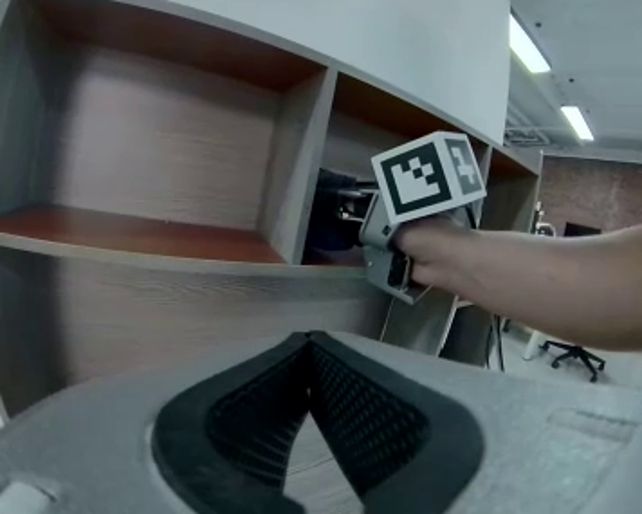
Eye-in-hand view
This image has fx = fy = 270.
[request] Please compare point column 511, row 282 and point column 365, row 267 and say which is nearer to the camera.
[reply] Point column 511, row 282
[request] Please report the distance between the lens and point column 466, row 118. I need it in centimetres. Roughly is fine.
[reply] 54 centimetres
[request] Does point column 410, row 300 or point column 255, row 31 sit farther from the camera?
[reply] Point column 410, row 300
